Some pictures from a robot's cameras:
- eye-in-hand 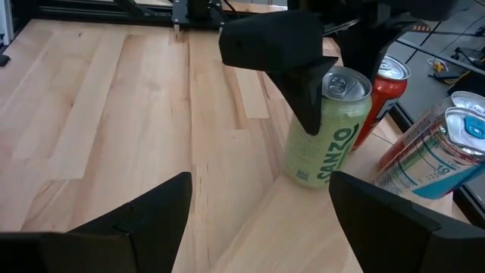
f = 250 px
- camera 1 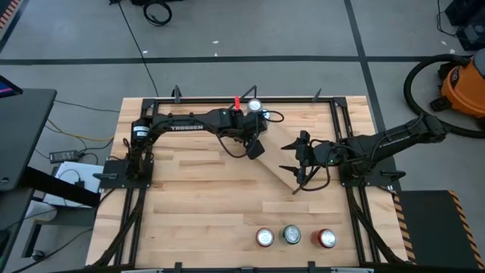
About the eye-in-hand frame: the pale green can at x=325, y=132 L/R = right
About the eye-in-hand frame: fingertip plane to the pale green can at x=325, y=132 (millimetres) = 108
